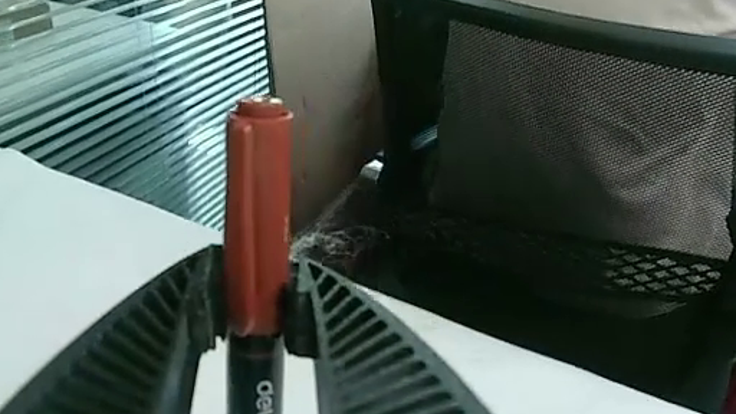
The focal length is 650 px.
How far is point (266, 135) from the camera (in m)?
0.122
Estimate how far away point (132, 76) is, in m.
1.026
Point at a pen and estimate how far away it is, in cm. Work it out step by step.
Location: (258, 134)
Edges: (228, 307), (279, 308)
Span in the image = √((279 − 228)² + (308 − 307)²) = 51 px
Physical span ≈ 1.0 cm
Distance = focal length × physical span ÷ span in the image = 650 × 1.0 ÷ 51 = 12.7 cm
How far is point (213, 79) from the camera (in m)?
1.204
